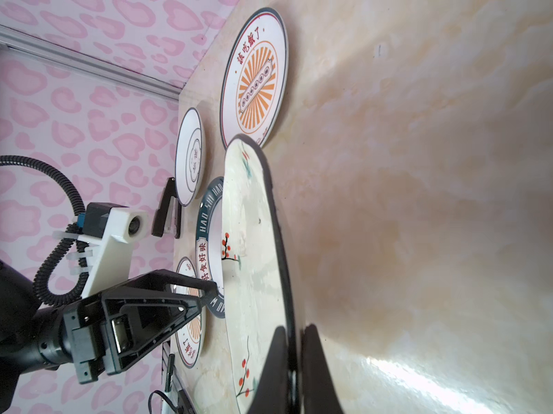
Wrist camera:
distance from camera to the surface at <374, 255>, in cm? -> 17.3cm
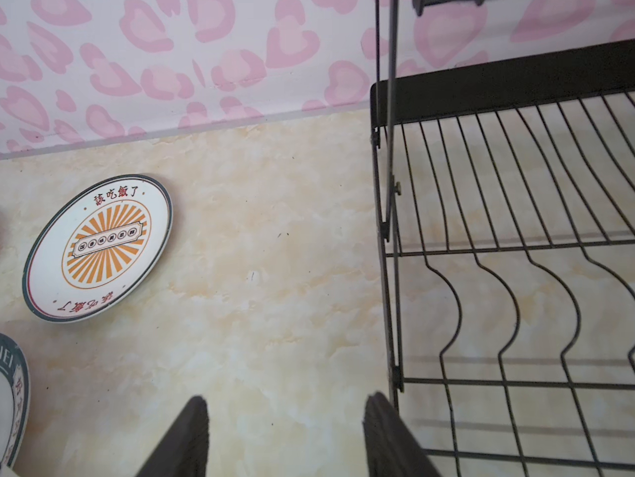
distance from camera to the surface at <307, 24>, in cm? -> 37.5cm
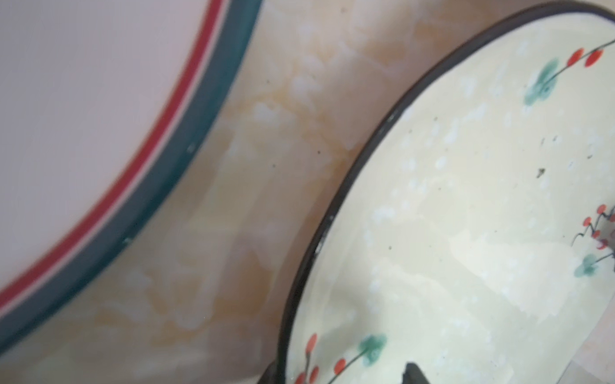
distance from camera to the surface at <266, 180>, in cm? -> 8.4cm
